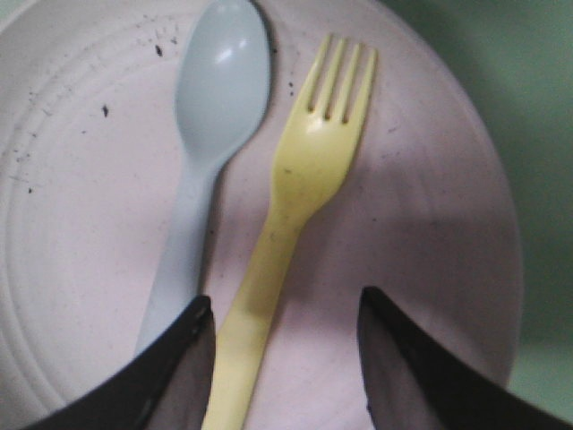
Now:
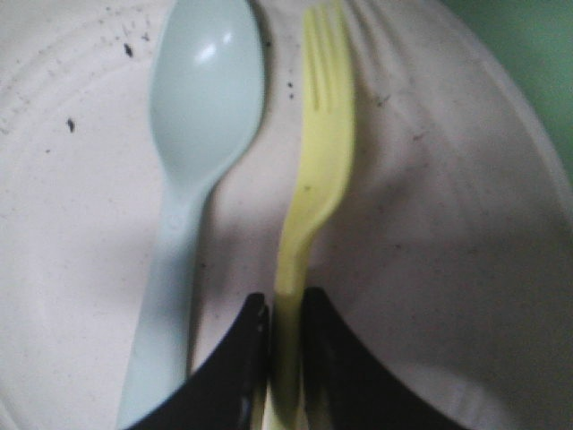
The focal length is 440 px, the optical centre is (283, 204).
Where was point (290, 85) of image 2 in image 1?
[291, 85]
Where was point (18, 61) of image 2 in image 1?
[65, 55]
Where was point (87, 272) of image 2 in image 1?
[112, 236]
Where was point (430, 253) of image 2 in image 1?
[399, 226]
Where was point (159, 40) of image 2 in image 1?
[187, 43]
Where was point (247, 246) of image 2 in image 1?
[249, 217]
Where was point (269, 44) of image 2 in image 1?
[275, 51]
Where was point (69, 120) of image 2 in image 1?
[104, 106]
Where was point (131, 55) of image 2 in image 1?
[160, 54]
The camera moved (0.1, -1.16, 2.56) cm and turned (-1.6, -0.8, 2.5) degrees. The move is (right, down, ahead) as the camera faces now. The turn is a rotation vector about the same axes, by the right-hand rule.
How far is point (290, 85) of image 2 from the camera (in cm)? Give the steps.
In image 1: (291, 85)
Lens distortion: small
Corrected for the turn = (291, 85) rotated by (1.6, 0.8, -2.5) degrees = (292, 71)
Disparity in y = 71 - 85 = -14 px
Pixels from centre = 71 - 204 = -133 px
Depth = (focal length · move down - pixels from centre · move ahead) / disparity = (440 · (-1.16) - (-133) · 2.56) / (-14) = (-510.4 - (-340.48)) / (-14) = -169.92 / (-14) = 12.1 cm
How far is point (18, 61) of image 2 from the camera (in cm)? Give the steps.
In image 1: (65, 55)
Lens distortion: small
Corrected for the turn = (65, 55) rotated by (1.6, 0.8, -2.5) degrees = (64, 52)
Disparity in x = 64 - 18 = 46 px
Pixels from centre = 64 - 283 = -219 px
Depth = (focal length · move right - pixels from centre · move ahead) / disparity = (440 · 0.1 - (-219) · 2.56) / 46 = (44 - (-560.64)) / 46 = 604.64 / 46 = 13.1 cm
